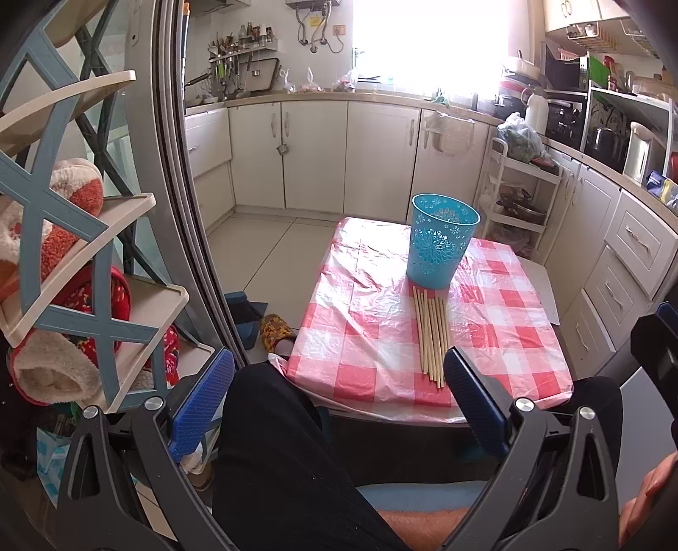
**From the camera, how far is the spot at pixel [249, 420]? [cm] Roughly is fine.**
26

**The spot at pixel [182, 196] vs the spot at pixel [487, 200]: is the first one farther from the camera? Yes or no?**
No.

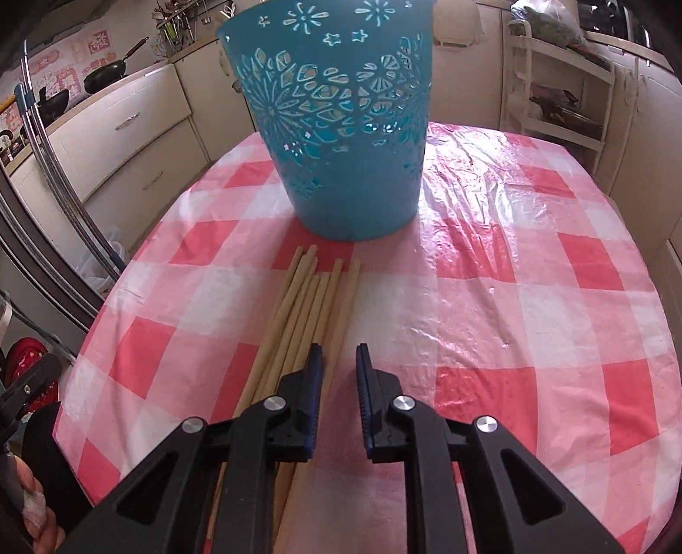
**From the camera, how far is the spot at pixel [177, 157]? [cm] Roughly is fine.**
110

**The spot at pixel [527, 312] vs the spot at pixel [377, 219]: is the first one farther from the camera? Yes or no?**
No.

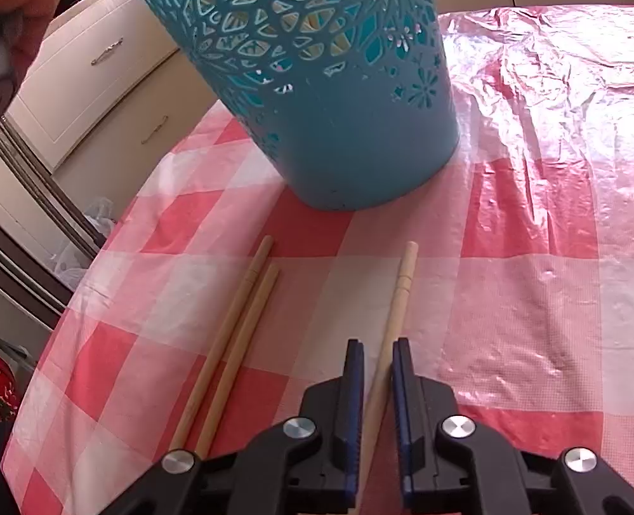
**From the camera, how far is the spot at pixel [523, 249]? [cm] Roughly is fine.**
13

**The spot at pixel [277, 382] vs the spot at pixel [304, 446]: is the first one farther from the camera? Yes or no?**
Yes.

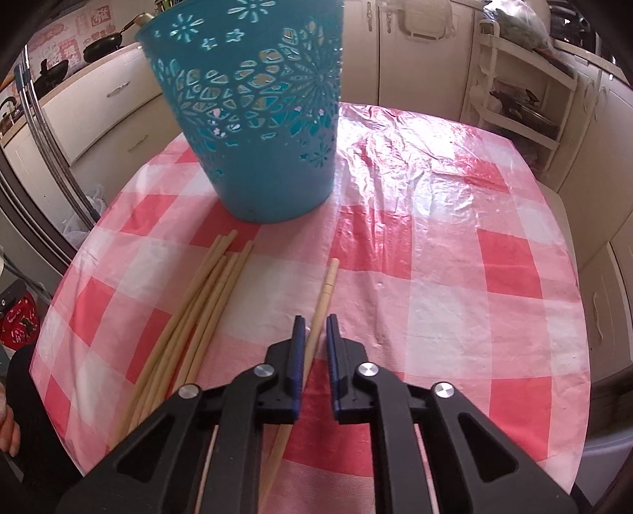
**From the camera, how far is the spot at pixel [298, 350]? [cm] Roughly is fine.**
9

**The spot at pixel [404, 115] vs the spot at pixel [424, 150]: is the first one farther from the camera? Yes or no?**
Yes.

